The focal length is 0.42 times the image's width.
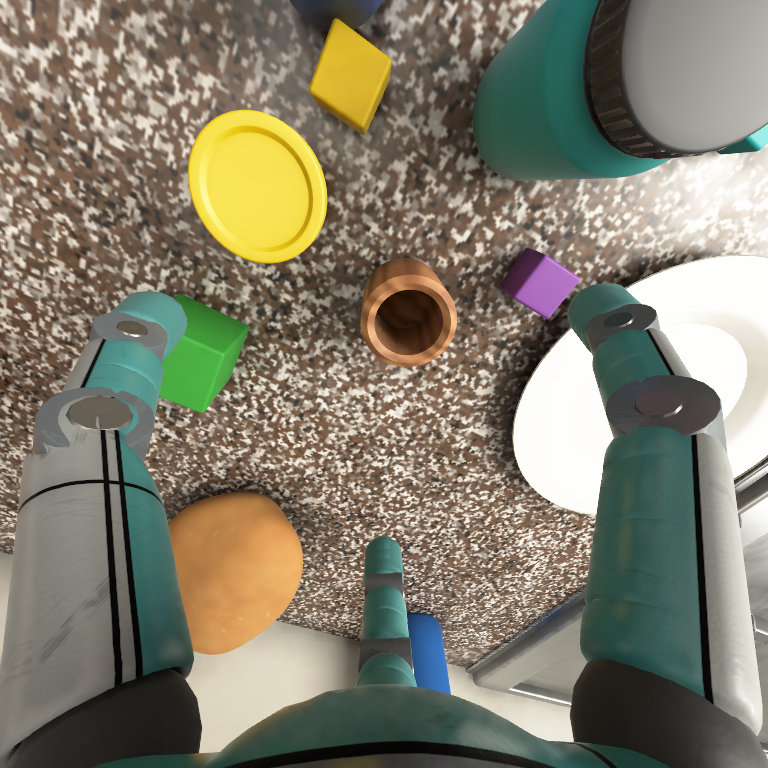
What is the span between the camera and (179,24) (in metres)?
0.17

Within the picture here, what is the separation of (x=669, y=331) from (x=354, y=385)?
0.24 m

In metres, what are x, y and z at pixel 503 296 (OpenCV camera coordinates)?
(0.085, -0.062, 0.245)

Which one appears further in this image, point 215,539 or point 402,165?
point 215,539

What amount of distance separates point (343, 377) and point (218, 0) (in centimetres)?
21.6

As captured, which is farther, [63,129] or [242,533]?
[242,533]

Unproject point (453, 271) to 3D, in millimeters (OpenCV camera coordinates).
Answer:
(47, -77, 236)

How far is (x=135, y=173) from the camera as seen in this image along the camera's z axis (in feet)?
0.67

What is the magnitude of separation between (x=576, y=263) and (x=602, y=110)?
15.4 centimetres

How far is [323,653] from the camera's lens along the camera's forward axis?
45.0 cm

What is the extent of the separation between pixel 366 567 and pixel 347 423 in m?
0.15

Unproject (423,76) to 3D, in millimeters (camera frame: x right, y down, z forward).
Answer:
(21, -164, 185)

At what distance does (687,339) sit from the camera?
0.26m

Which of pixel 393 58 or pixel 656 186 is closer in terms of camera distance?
pixel 393 58

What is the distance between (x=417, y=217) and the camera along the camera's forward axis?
0.717ft

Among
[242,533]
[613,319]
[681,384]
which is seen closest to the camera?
[681,384]

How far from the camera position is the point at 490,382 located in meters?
0.28

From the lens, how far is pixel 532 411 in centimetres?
27.4

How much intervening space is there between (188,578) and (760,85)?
0.42 meters

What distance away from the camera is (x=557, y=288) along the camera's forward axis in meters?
0.21

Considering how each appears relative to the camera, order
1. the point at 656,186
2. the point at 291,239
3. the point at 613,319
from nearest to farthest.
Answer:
the point at 613,319, the point at 291,239, the point at 656,186

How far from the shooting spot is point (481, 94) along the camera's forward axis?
17.4 cm

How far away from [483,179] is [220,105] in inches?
6.04
